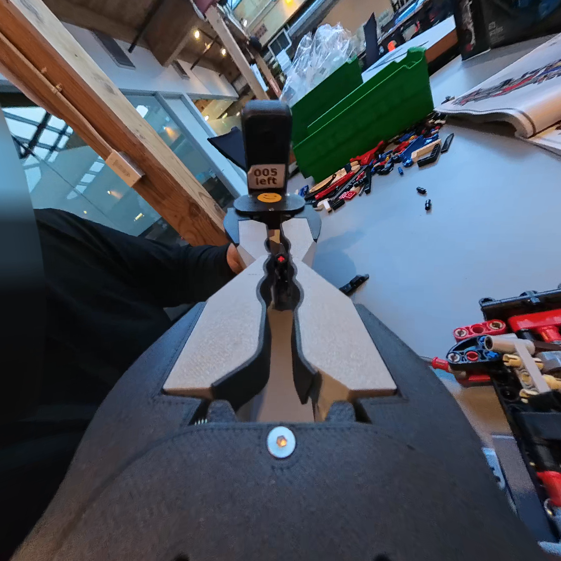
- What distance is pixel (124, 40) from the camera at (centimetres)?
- approximately 366.2 centimetres
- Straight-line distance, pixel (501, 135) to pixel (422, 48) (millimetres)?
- approximately 276 millimetres
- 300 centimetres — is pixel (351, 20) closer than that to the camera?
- no
